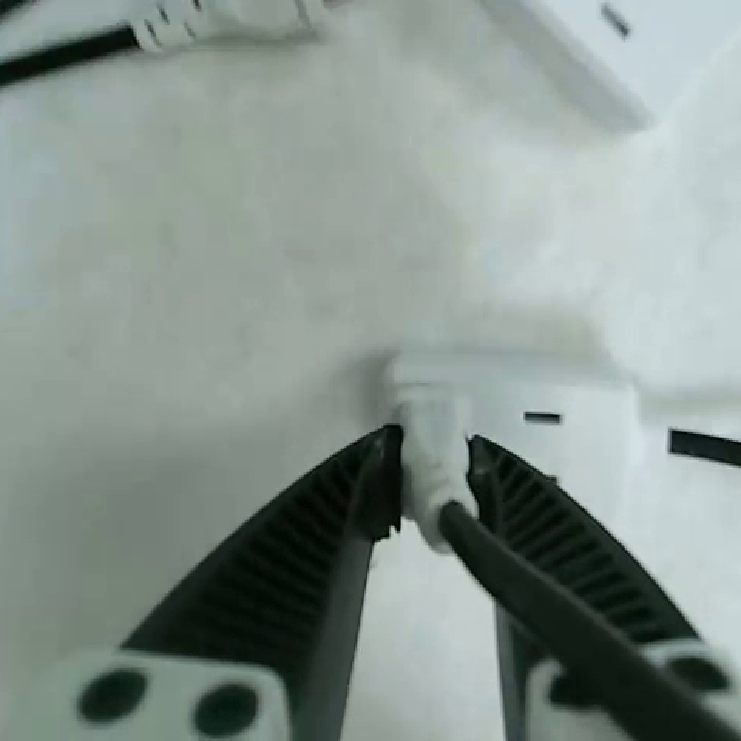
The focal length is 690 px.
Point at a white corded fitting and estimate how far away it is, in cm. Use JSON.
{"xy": [172, 23], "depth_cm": 14.0}
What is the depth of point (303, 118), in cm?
14.2
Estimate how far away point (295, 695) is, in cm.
7.6
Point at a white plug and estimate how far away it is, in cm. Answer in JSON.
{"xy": [622, 57], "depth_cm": 13.6}
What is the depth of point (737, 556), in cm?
15.4
